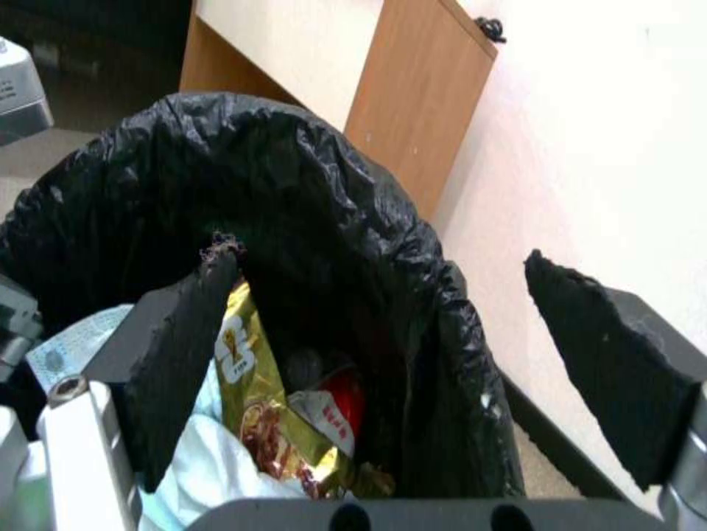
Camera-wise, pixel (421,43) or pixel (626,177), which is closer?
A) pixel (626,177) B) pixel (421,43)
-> B
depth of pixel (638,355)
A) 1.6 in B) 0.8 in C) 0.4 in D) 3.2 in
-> D
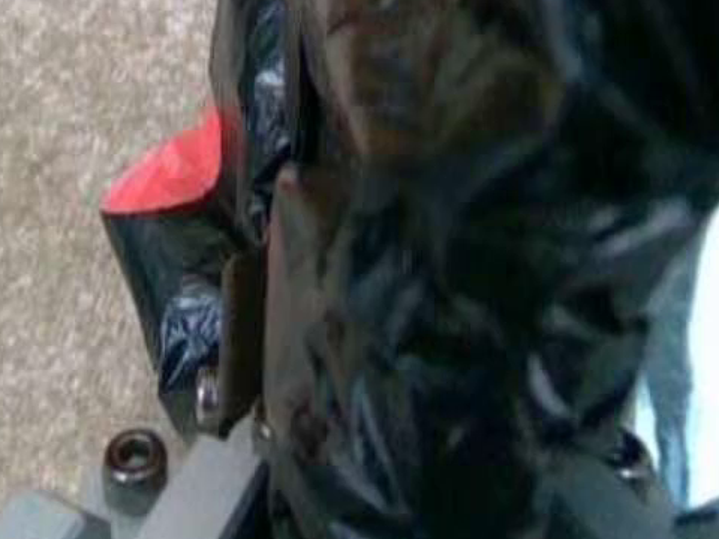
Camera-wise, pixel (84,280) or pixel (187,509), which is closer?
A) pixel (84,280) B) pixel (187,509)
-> B
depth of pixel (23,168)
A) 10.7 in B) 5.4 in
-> A
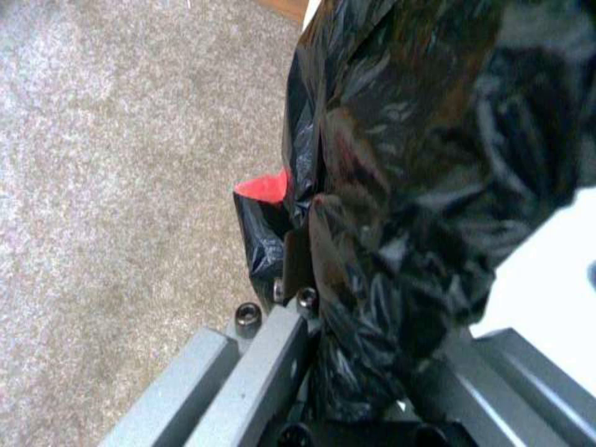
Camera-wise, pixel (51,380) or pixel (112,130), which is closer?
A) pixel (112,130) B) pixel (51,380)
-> B
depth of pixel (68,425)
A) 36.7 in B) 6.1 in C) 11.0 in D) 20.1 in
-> C
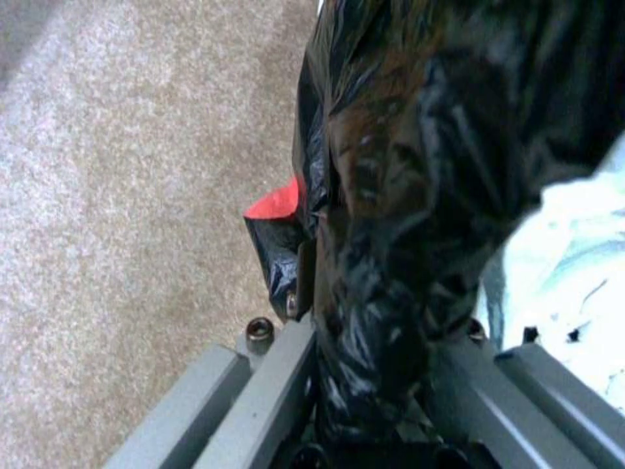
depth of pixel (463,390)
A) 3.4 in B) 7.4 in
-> A
